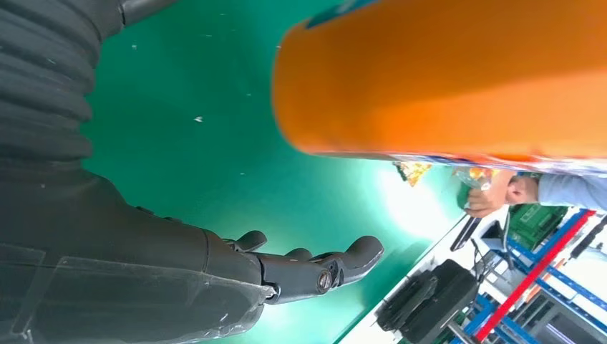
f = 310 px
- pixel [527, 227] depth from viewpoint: 233.9 centimetres
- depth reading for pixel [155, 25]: 19.6 centimetres
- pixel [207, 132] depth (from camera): 25.6 centimetres
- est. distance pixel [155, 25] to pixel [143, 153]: 9.2 centimetres
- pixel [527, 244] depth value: 232.0 centimetres
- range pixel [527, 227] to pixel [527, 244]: 12.4 centimetres
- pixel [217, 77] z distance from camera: 23.6 centimetres
